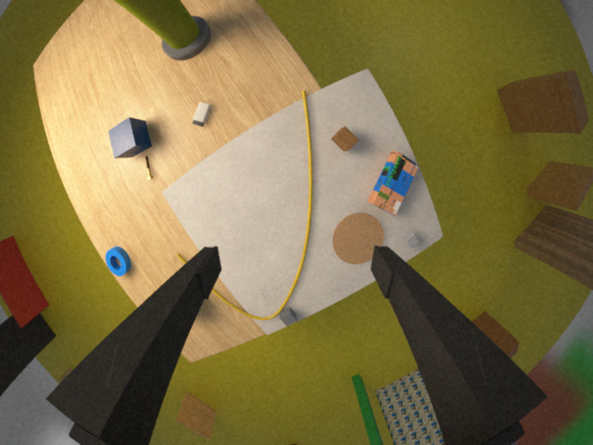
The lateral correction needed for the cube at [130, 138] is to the left.
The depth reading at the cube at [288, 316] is 0.41 m.
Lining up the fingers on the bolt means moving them 0.26 m to the left and 0.03 m up.
